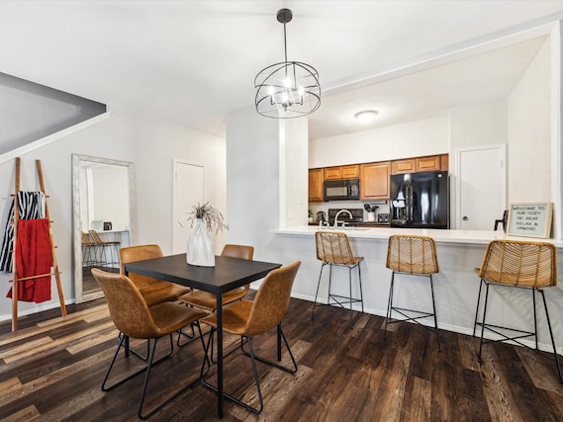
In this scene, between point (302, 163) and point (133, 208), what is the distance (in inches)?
105

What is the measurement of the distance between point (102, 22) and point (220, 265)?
7.29ft

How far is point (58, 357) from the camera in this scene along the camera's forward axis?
213 cm

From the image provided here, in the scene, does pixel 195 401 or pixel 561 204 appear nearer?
pixel 195 401

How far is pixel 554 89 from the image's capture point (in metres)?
2.24

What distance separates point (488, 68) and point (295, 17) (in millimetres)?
2461

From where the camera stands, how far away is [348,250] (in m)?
2.78

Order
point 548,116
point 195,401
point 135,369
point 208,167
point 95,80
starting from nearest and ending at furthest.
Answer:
point 195,401 < point 135,369 < point 548,116 < point 95,80 < point 208,167

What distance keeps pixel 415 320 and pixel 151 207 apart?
12.8 ft

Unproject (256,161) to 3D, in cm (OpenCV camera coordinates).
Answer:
(-37, -73, 390)

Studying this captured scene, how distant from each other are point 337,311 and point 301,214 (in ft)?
5.24

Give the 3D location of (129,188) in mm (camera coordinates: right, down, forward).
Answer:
(-2261, -337, 3879)

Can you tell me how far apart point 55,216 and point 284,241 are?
9.51 feet

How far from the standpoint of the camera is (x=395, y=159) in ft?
16.6

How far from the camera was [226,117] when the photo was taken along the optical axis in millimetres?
4307

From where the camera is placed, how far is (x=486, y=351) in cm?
230

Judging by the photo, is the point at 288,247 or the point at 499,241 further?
the point at 288,247

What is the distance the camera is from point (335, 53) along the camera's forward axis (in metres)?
2.66

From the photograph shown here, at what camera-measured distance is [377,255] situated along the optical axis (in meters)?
3.01

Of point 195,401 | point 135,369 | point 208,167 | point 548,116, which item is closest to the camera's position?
point 195,401

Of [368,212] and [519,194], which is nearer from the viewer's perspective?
[519,194]

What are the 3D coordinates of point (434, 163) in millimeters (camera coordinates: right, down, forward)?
(2622, -814, 4645)

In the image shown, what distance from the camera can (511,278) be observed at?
2087 millimetres
